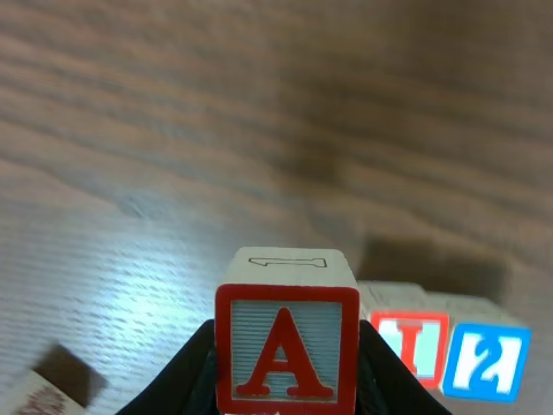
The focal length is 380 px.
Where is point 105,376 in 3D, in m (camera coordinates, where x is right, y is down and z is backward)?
(-0.076, 0.075, -0.167)

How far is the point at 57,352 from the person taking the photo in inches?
6.49

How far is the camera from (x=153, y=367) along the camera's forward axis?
16.7 cm

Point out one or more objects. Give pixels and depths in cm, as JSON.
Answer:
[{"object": "block", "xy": [288, 345], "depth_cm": 7.9}]

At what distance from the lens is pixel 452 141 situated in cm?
15.5

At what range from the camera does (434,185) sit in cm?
15.8

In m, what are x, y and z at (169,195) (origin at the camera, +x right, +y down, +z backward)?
(-0.044, -0.005, -0.157)

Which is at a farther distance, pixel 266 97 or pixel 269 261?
pixel 266 97

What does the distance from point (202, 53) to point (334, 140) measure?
0.06 meters

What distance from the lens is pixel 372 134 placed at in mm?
155

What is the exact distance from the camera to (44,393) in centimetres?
15.8

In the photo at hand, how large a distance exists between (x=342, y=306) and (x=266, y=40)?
4.47 inches

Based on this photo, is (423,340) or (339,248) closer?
(423,340)

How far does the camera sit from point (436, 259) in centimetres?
16.2

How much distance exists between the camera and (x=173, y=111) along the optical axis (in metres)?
0.15

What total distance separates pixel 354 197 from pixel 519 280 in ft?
0.28

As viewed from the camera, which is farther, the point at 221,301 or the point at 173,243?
the point at 173,243

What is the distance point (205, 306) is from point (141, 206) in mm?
51
